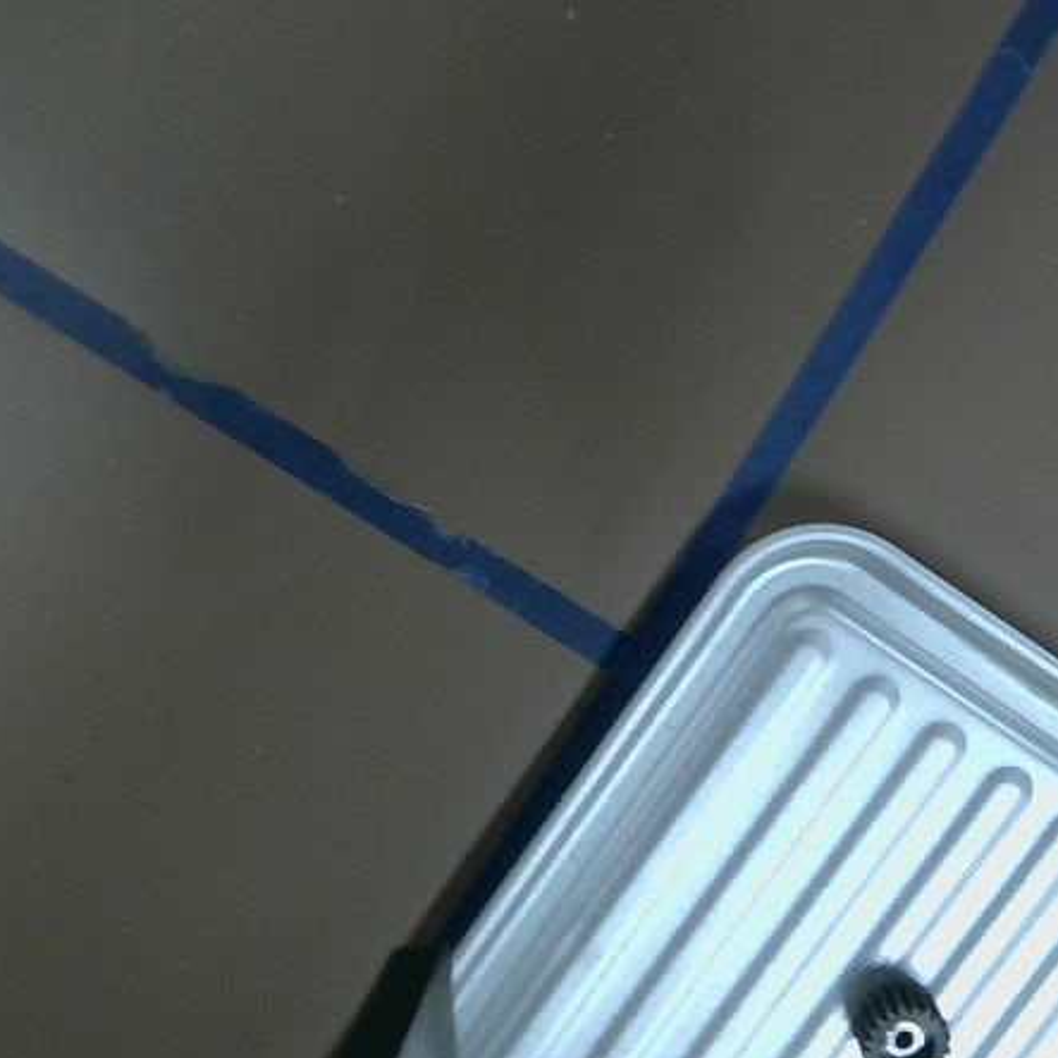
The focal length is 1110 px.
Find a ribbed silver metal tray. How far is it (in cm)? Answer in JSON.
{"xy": [853, 774], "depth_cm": 26.2}
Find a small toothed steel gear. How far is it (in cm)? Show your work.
Position in the image: (901, 1032)
Endpoints: (858, 1043), (934, 1004)
Span in the image = sqrt((934 - 858)**2 + (1043 - 1004)**2) = 85 px
True span ~ 2.0 cm
Distance = focal length * true span / span in the image = 1110 * 2.0 / 85 = 26.1 cm
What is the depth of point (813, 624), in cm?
25.7
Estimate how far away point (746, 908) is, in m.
0.264
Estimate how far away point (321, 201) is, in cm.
24.4
